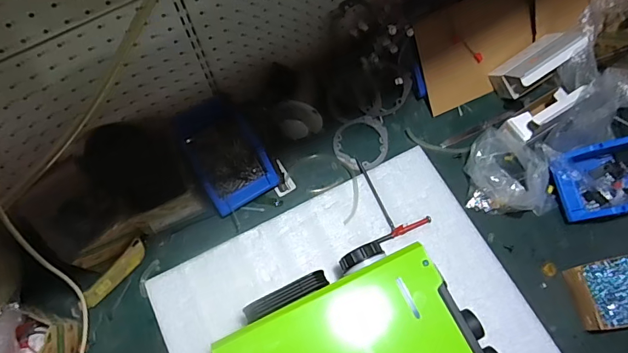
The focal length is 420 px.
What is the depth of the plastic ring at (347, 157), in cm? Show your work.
Edges: (332, 142), (388, 142)
Actual size across the view ≈ 10.4 cm
Size in the image = 388 - 332 = 56 px
Depth = focal length * actual size / size in the image = 420 * 10.4 / 56 = 78.0 cm
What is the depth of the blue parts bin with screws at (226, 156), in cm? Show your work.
Edges: (197, 104), (252, 201)
Actual size across the view ≈ 18.9 cm
Size in the image = sqrt((252 - 197)^2 + (201 - 104)^2) = 112 px
Depth = focal length * actual size / size in the image = 420 * 18.9 / 112 = 70.9 cm
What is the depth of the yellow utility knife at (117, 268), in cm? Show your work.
Edges: (144, 243), (87, 304)
Actual size across the view ≈ 13.6 cm
Size in the image = sqrt((144 - 87)^2 + (304 - 243)^2) = 83 px
Depth = focal length * actual size / size in the image = 420 * 13.6 / 83 = 68.8 cm
